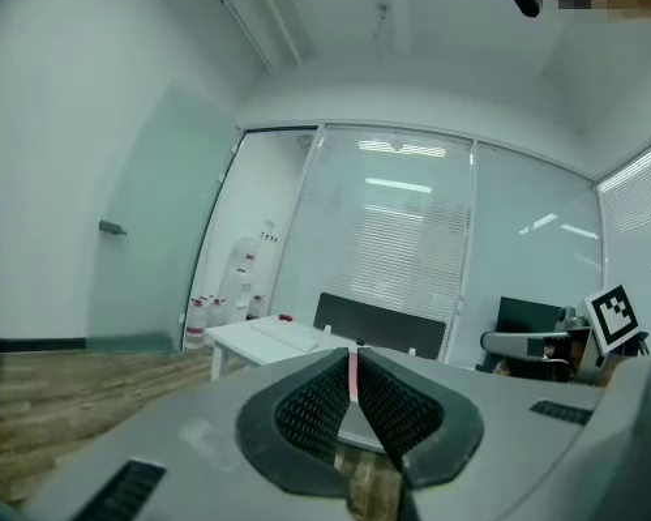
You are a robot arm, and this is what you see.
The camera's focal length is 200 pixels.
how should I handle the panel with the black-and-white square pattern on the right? Hold it by the edges so the printed pattern stays clean and unscratched.
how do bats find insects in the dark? Most insect-eating bats use echolocation, making high-pitched calls and listening for the echoes.
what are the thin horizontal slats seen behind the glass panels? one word Blinds
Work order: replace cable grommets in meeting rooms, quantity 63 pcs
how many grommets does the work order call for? 63 pcs
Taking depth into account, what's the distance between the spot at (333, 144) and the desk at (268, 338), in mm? 1454 millimeters.
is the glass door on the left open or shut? Open
